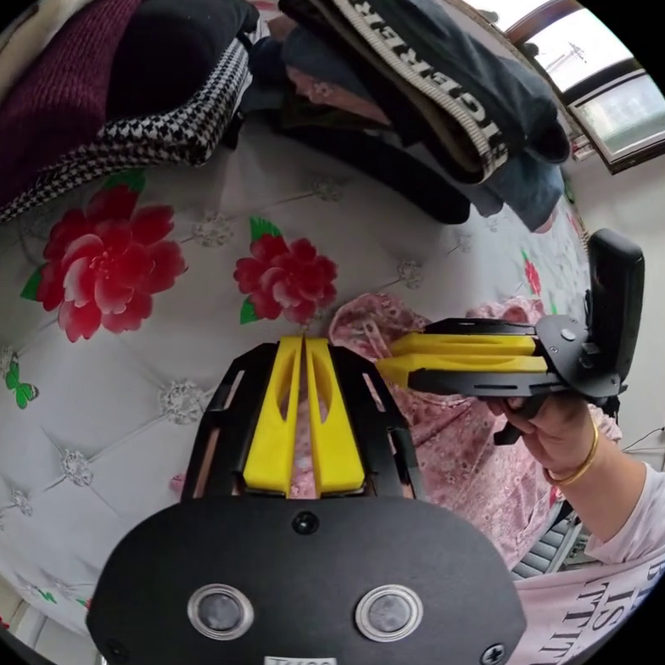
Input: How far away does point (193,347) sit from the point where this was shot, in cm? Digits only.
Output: 16
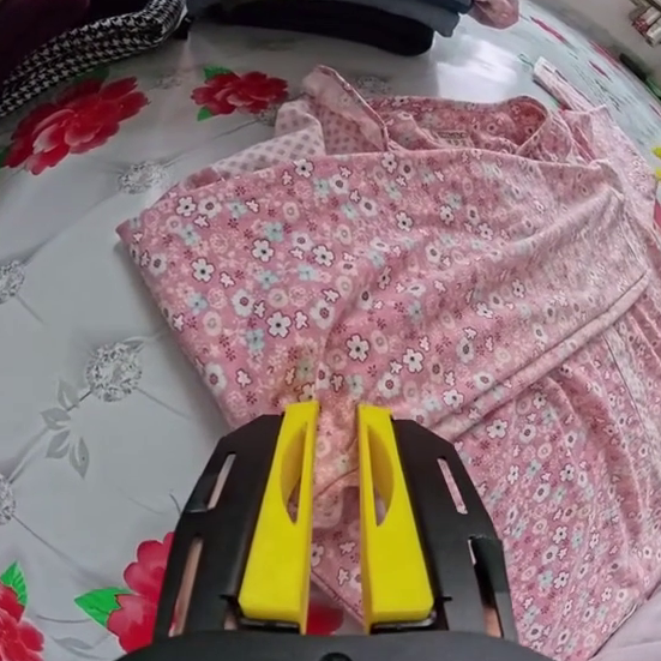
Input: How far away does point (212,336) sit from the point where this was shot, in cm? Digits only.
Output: 17
